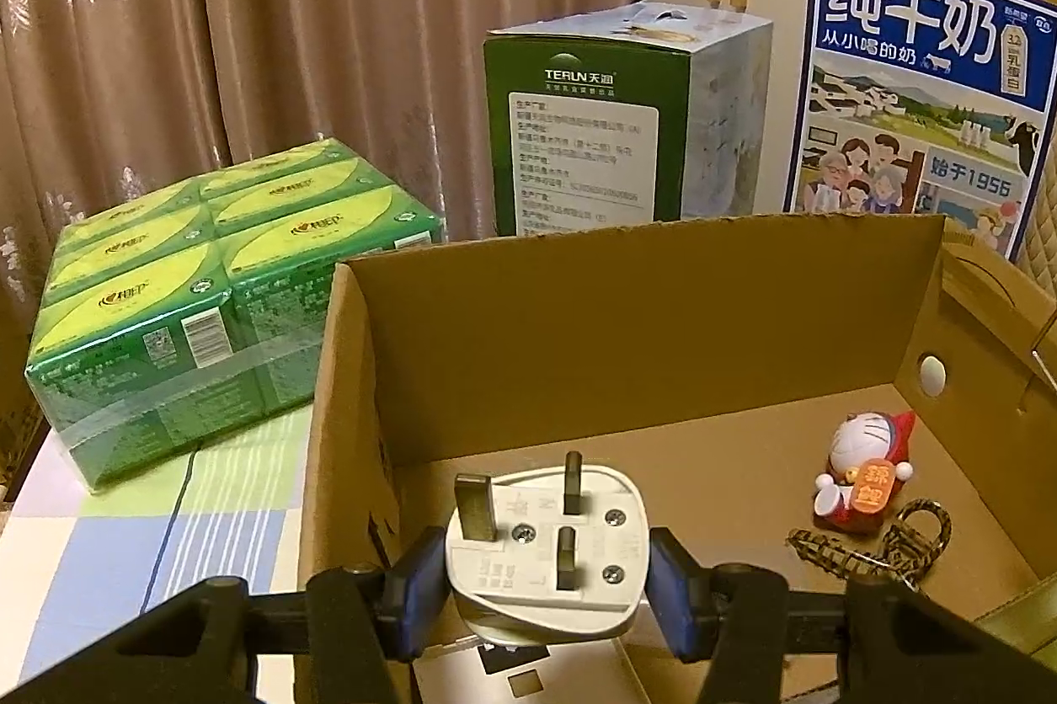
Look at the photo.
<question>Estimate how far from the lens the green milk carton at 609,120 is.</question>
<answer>Around 32.6 cm.</answer>
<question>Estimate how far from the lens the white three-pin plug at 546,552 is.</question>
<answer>Around 14.4 cm.</answer>
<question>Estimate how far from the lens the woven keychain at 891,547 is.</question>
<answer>Around 28.0 cm.</answer>
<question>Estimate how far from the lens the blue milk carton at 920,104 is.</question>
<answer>Around 41.2 cm.</answer>
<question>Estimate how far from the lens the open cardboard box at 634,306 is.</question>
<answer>Around 30.0 cm.</answer>
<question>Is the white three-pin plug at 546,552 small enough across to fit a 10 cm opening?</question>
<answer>Yes.</answer>
